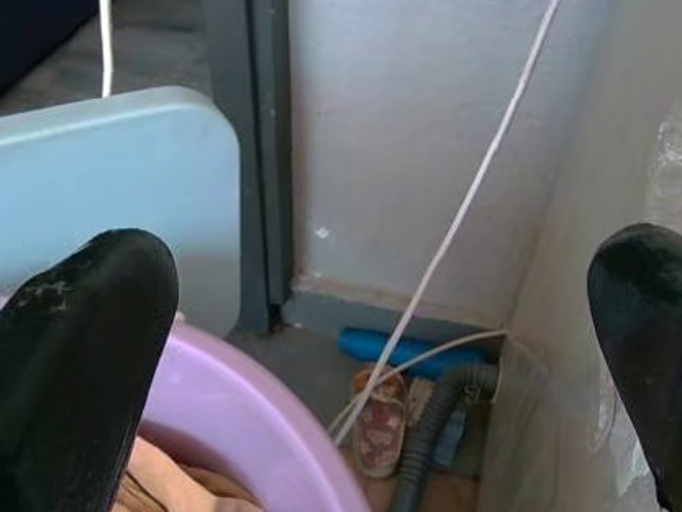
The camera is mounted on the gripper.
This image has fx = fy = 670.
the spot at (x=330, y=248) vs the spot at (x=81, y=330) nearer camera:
the spot at (x=81, y=330)
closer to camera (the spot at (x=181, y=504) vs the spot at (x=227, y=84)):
the spot at (x=181, y=504)
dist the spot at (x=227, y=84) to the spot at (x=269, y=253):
0.25 meters
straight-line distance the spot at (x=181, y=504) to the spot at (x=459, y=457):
0.63 meters
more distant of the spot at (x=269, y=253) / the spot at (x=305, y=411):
the spot at (x=269, y=253)
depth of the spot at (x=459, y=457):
0.86 meters
